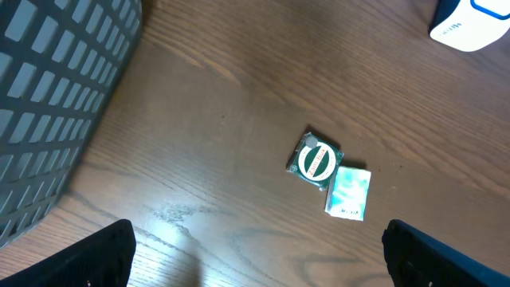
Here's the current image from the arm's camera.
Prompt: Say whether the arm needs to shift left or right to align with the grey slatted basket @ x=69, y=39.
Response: For the grey slatted basket @ x=69, y=39, it's left.

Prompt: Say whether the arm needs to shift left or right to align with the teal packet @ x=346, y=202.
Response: For the teal packet @ x=346, y=202, it's right.

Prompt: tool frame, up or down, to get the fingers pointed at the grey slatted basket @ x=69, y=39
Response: It's up in the gripper's frame.

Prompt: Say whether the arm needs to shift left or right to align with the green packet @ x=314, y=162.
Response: For the green packet @ x=314, y=162, it's right.

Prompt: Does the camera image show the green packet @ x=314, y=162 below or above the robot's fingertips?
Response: In the camera image, the green packet @ x=314, y=162 is above the robot's fingertips.

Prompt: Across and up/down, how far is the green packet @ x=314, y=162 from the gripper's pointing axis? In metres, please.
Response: Move the gripper 0.083 m right and 0.117 m down.

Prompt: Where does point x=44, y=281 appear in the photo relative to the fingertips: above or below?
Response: Point x=44, y=281 appears below the fingertips in the photo.

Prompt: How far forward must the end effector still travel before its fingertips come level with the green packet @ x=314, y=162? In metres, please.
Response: Something like 0.256 m.

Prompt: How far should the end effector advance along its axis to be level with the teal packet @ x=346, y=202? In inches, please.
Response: 9.1 in in the pointing direction.

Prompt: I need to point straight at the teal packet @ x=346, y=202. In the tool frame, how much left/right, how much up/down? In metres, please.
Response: Aligning the claw with the teal packet @ x=346, y=202 in the gripper's frame takes 0.130 m right and 0.170 m down.

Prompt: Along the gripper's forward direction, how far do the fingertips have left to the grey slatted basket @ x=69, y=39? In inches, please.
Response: Around 6.1 in forward.

